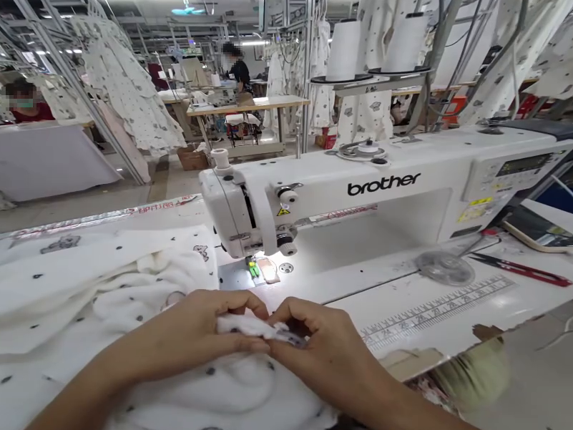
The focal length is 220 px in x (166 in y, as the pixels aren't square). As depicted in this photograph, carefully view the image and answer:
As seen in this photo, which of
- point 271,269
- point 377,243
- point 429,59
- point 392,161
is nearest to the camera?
point 392,161

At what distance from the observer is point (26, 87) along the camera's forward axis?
1.709 m

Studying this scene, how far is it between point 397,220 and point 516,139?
0.220 m

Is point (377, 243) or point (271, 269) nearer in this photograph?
point (271, 269)

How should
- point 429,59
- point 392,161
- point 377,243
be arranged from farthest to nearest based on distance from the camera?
1. point 429,59
2. point 377,243
3. point 392,161

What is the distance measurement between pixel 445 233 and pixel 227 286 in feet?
1.215

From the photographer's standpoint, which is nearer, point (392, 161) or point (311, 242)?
point (392, 161)

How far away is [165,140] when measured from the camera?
1959mm

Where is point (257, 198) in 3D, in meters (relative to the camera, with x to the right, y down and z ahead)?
(-0.023, -0.017, 0.165)

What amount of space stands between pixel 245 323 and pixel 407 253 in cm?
28.9

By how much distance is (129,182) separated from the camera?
2.164m

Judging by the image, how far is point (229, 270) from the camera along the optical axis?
0.362 m

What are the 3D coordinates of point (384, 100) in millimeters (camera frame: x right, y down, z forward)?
(426, -665, 963)

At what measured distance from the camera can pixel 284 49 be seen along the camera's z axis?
2049mm

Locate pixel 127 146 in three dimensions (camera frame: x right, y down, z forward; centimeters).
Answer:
(-150.1, -85.0, 192.9)

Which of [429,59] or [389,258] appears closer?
[389,258]

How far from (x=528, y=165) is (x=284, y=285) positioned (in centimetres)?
38.4

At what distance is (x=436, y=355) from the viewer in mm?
265

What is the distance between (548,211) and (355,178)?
52.0 centimetres

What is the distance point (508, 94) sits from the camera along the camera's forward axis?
135.6 centimetres

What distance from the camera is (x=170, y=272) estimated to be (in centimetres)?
31.9

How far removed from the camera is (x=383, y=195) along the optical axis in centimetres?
25.7

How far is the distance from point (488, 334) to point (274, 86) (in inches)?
112.86
